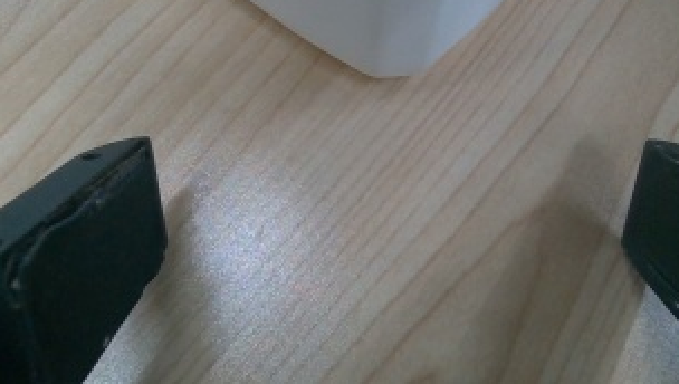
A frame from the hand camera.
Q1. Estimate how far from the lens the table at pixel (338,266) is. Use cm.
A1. It's about 9.8 cm away.

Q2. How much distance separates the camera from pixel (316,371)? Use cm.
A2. I'd estimate 9.1 cm.

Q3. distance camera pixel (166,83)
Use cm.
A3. Estimated at 11.3 cm.

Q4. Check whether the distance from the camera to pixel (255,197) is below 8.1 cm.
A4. no

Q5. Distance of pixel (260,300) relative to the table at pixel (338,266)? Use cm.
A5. It's about 1.6 cm.

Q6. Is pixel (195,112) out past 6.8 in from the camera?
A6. no

